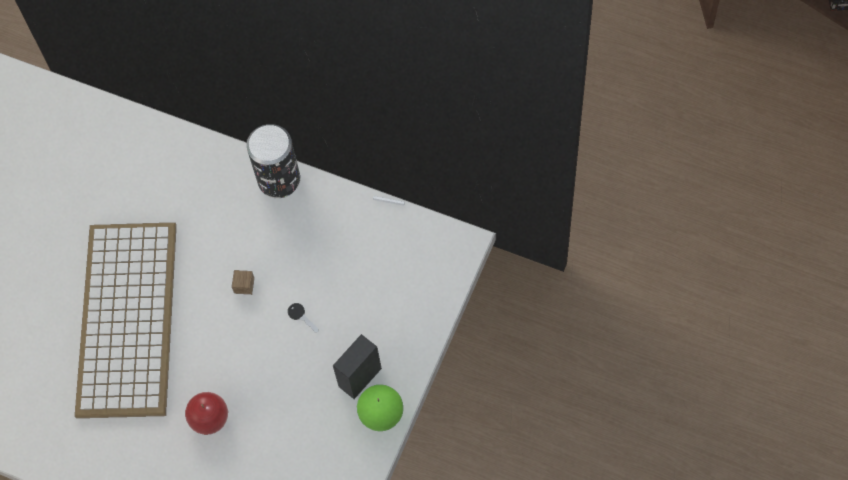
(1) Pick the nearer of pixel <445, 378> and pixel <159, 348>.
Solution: pixel <159, 348>
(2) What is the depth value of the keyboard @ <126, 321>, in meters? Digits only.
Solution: 2.33
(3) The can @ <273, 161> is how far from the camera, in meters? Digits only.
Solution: 2.30
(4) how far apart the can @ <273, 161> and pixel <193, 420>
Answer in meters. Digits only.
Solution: 0.39
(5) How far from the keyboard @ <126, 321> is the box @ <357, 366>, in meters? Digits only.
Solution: 0.37
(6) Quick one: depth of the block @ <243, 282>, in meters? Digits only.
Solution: 2.33
